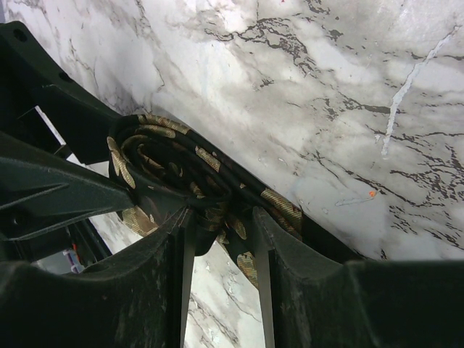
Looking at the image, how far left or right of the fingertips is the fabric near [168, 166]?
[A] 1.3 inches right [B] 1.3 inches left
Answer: [B]
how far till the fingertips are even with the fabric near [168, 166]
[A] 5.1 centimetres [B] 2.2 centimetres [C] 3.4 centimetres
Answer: [C]
